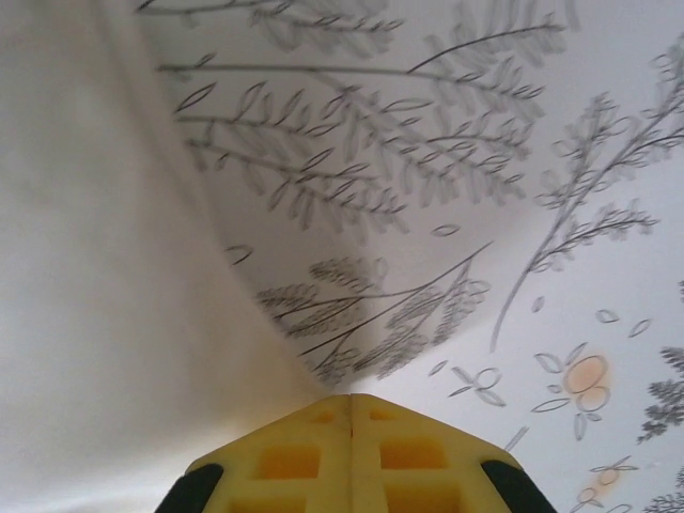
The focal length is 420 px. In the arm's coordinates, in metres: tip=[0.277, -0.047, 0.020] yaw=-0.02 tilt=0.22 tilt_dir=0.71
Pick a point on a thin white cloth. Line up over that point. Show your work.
Thin white cloth: at (117, 322)
Where the gripper would land: (342, 388)
Error right in the image: about -0.048 m
Error up in the image: about 0.024 m
Image right, in the arm's axes = (cos(yaw), sin(yaw)) = (cos(-0.02), sin(-0.02)) = (1.000, -0.020)
Image up, in the arm's axes = (-sin(yaw), cos(yaw)) = (0.020, 1.000)
Move = error right * image right + error up * image up = -0.048 * (1.000, -0.020) + 0.024 * (0.020, 1.000) = (-0.048, 0.025) m
Target = tip + move = (0.277, -0.047) + (-0.048, 0.025) = (0.229, -0.022) m
Distance to move = sqrt((-0.048)^2 + 0.025^2) = 0.054 m
Lined up to begin with (within 0.02 m)? 0.054 >= 0.02, so no
